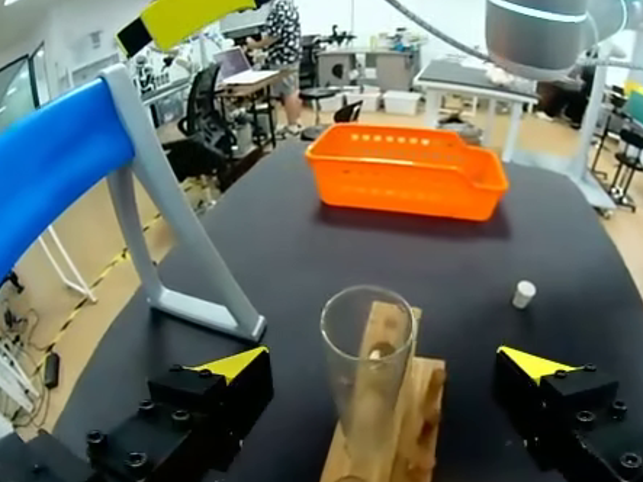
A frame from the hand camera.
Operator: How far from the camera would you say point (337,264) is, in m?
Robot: 0.376 m.
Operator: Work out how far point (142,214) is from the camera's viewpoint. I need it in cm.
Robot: 214.8 cm.
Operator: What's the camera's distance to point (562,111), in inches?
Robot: 132.1 in.
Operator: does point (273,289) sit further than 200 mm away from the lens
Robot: Yep.
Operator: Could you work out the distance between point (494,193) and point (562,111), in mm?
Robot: 4923 mm.
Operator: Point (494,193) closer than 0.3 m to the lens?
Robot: Nope.
